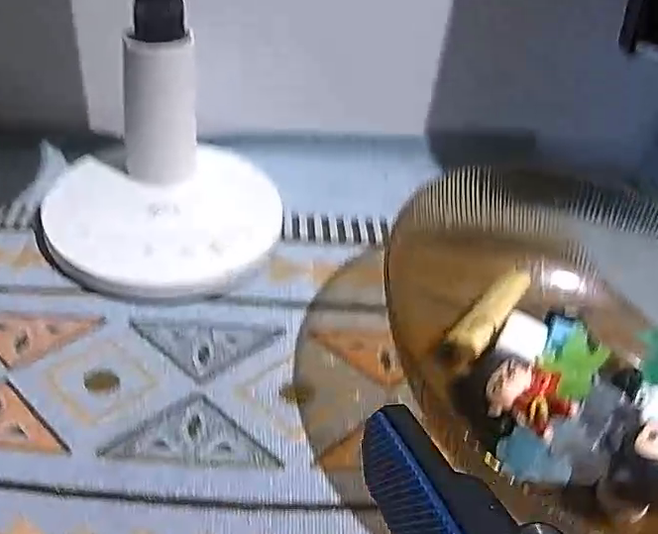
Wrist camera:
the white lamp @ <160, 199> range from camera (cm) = 38
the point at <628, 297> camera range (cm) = 40
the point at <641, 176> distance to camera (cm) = 54
